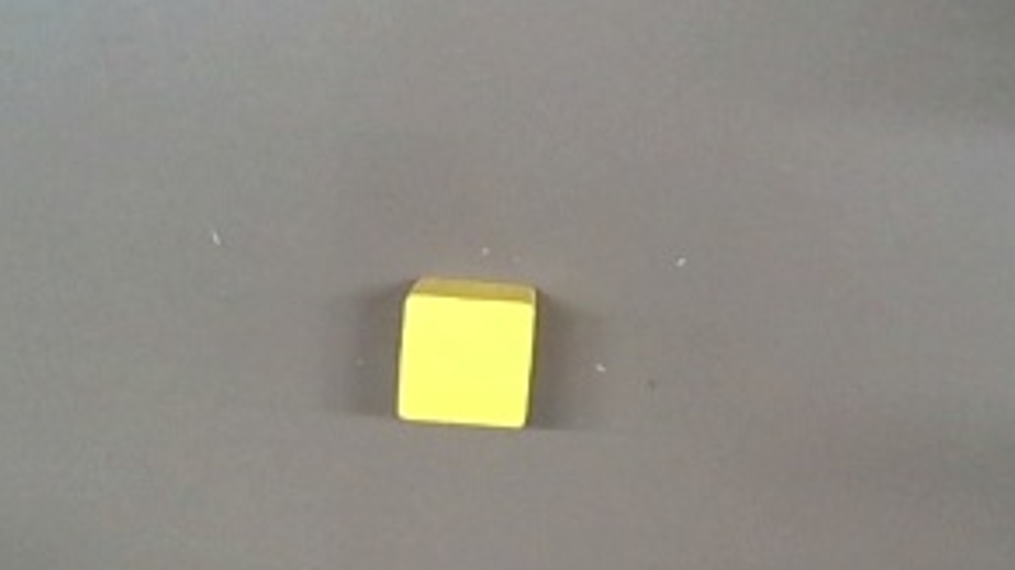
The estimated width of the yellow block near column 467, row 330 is five centimetres.
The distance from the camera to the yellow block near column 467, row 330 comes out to fifty-two centimetres.
